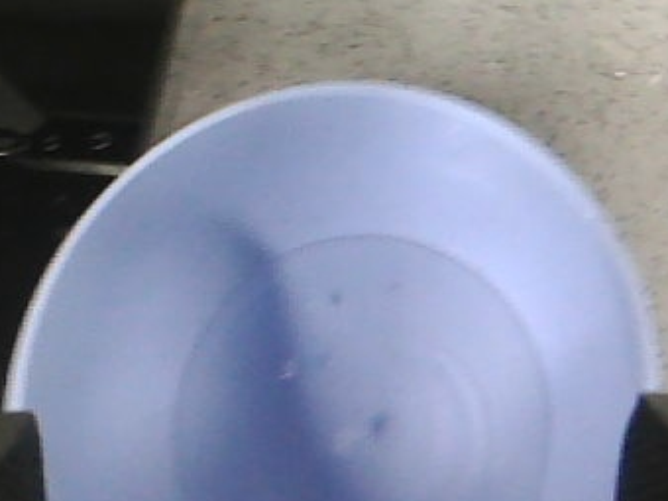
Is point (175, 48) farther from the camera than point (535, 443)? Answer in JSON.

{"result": true}

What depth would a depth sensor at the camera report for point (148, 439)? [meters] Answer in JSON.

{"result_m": 0.263}

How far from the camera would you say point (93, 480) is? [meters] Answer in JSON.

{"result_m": 0.241}

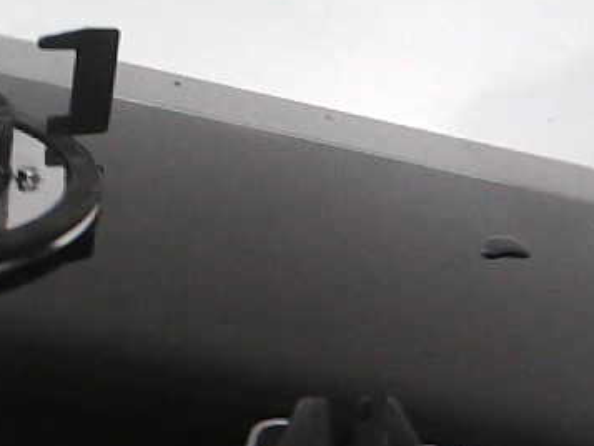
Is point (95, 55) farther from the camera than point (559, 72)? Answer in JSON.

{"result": false}

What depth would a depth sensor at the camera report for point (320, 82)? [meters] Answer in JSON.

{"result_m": 0.557}

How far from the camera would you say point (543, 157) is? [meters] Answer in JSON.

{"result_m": 0.570}

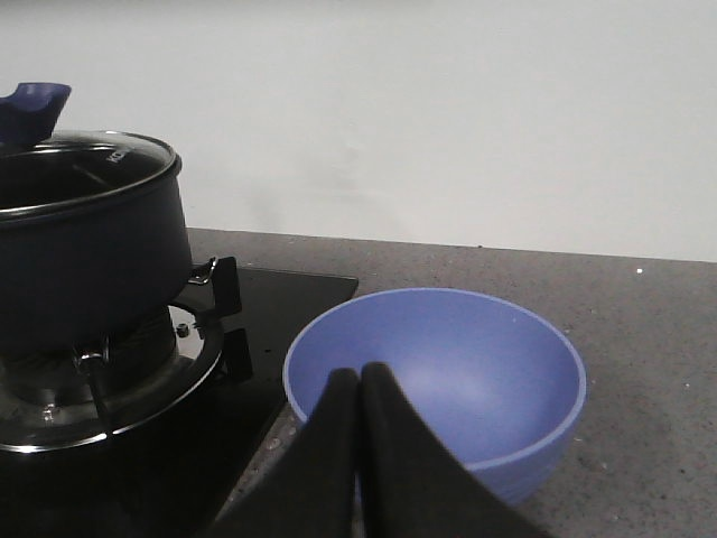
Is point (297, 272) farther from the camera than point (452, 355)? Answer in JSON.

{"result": true}

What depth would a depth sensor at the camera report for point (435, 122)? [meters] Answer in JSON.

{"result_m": 0.555}

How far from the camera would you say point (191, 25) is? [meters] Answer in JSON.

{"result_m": 0.570}

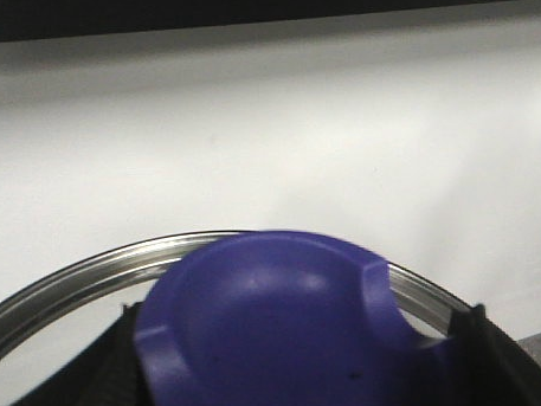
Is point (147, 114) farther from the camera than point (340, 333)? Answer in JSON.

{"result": true}

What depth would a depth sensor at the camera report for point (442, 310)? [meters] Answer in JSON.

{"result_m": 0.187}

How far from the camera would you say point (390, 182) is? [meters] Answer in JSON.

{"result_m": 0.377}

